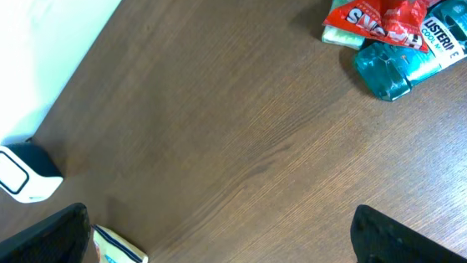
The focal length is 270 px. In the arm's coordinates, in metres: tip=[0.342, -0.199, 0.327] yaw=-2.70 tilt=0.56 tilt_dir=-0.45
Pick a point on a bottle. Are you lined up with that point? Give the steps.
Bottle: pixel (393, 66)
Going straight down, the gripper lands at: (302, 142)
Error right in the picture ~ 0.110 m
Error up in the picture ~ 0.101 m
Picture right, in the arm's axes = (cos(yaw), sin(yaw)) = (cos(-2.70), sin(-2.70)) = (-0.904, -0.427)
Picture up, in the arm's axes = (-sin(yaw), cos(yaw)) = (0.427, -0.904)
Move = error right * picture right + error up * picture up = 0.110 * (-0.904, -0.427) + 0.101 * (0.427, -0.904) = (-0.056, -0.138) m
New position = tip + move = (0.342, -0.199) + (-0.056, -0.138) = (0.286, -0.337) m
Distance to move = sqrt((-0.056)**2 + (-0.138)**2) = 0.149 m
Lined up (within 0.02 m)? 0.149 >= 0.02, so no
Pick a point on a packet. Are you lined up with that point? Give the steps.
Packet: pixel (383, 16)
Going straight down, the gripper lands at: (302, 142)
Error right in the picture ~ 0.096 m
Error up in the picture ~ 0.158 m
Picture right, in the arm's axes = (cos(yaw), sin(yaw)) = (cos(-2.70), sin(-2.70)) = (-0.904, -0.427)
Picture up, in the arm's axes = (-sin(yaw), cos(yaw)) = (0.427, -0.904)
Move = error right * picture right + error up * picture up = 0.096 * (-0.904, -0.427) + 0.158 * (0.427, -0.904) = (-0.019, -0.184) m
New position = tip + move = (0.342, -0.199) + (-0.019, -0.184) = (0.323, -0.383) m
Distance to move = sqrt((-0.019)**2 + (-0.184)**2) = 0.185 m
Lined up (within 0.02 m)? 0.185 >= 0.02, so no
